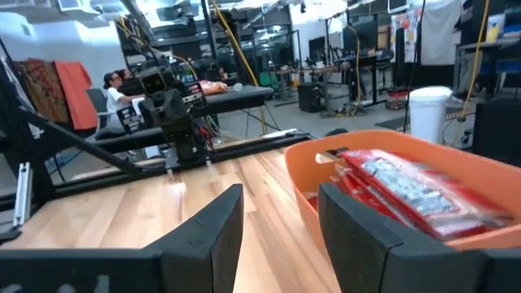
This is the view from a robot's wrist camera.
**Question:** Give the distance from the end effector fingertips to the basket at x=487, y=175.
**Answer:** 29.2 cm.

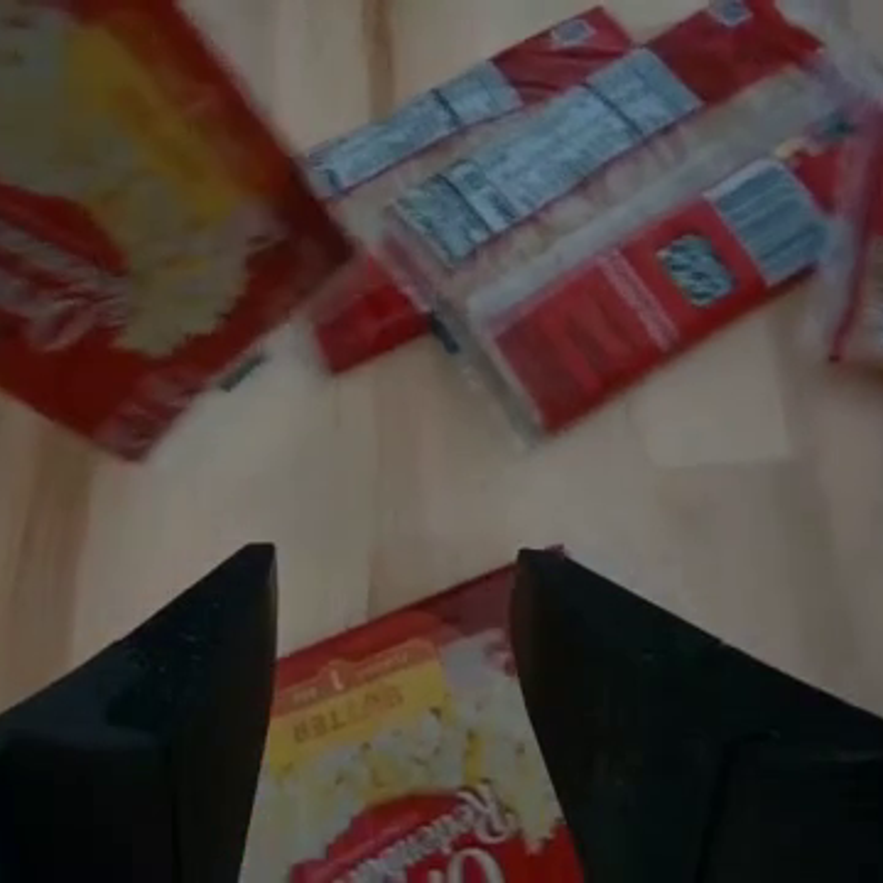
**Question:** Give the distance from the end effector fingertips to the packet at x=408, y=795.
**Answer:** 14.8 cm.

